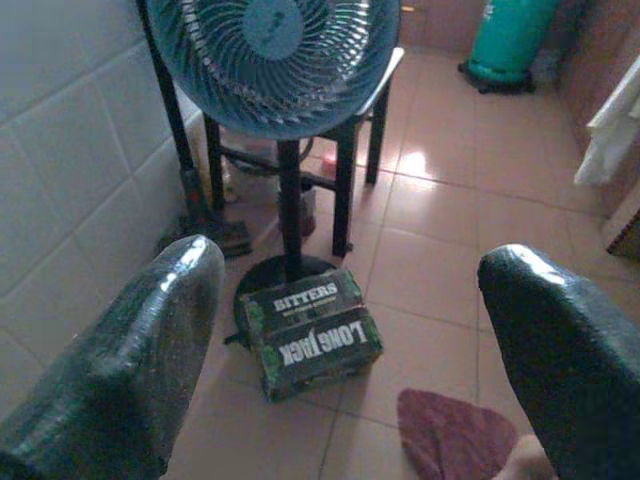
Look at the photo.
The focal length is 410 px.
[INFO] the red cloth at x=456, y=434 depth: 72.3 cm
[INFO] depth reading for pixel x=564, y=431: 7.1 cm
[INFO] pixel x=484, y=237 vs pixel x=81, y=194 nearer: Pixel x=81, y=194
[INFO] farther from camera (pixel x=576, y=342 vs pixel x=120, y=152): Pixel x=120, y=152
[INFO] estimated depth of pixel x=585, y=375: 6.4 cm
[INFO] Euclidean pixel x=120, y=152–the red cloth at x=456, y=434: 81.2 cm
